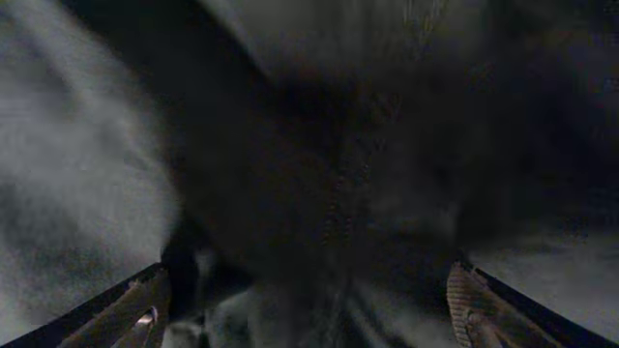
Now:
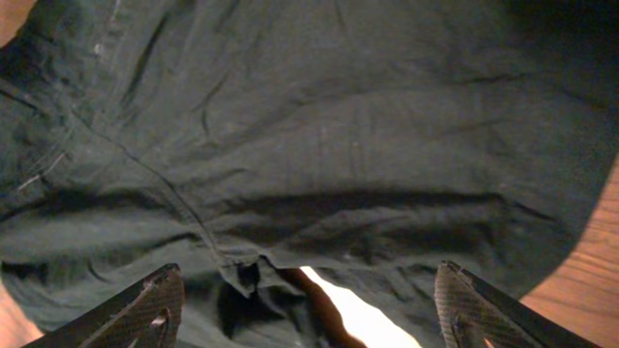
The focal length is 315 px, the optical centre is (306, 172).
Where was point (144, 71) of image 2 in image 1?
out of view
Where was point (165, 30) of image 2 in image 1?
out of view
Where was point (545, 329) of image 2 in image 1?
on the gripper
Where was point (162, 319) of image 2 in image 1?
on the gripper
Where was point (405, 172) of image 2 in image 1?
out of view
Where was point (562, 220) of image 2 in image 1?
out of view
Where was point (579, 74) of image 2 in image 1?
out of view
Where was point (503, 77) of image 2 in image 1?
out of view
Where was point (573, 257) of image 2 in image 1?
out of view
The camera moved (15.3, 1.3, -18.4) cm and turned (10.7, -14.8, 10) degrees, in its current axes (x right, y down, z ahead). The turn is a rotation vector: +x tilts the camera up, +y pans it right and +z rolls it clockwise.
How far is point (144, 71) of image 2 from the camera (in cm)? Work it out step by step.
Same point in image 1: out of view, so can't triangulate
Depth ≈ 29.7 cm
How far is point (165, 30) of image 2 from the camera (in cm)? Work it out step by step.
Same point in image 1: out of view, so can't triangulate
Depth ≈ 28.4 cm
